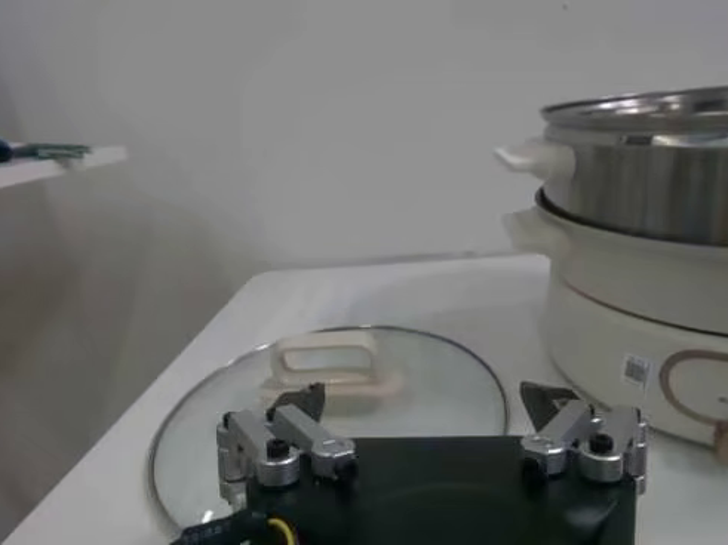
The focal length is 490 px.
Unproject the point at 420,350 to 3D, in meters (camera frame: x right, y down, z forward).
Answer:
(0.057, 0.077, 0.481)

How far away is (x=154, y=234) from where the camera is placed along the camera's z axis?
0.783m

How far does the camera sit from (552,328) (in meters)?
0.410

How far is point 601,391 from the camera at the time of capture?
348mm

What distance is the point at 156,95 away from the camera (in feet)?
2.311

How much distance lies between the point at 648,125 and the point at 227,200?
605 mm

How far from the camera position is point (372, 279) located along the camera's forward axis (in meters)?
0.684

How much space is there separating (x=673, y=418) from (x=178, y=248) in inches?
27.67

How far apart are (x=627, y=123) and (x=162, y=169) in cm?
65.4

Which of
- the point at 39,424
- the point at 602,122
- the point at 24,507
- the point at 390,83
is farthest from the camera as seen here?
the point at 24,507

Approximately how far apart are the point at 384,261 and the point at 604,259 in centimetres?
45.0

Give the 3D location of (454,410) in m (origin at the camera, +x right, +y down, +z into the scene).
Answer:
(0.074, 0.113, 0.392)

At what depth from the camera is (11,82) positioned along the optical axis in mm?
726

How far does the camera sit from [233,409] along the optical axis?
0.432 metres

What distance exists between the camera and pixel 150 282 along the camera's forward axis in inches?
32.04

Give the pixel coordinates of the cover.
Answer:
(329,388)

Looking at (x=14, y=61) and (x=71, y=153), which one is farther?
(x=14, y=61)

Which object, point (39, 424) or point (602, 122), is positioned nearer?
point (602, 122)
